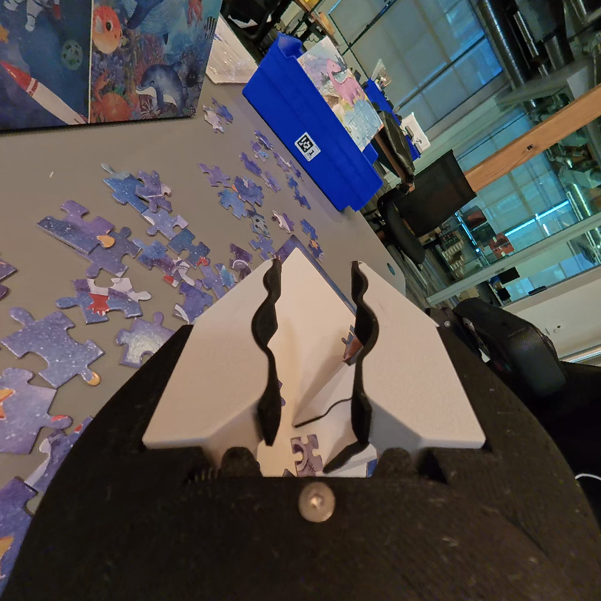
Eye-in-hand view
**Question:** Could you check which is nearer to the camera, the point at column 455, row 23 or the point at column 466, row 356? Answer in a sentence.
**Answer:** It's the point at column 466, row 356.

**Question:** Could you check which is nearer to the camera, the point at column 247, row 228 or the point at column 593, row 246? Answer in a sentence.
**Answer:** It's the point at column 247, row 228.

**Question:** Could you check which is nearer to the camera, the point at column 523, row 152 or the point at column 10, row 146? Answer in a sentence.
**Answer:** It's the point at column 10, row 146.

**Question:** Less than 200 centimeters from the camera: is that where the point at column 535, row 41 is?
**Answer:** nope

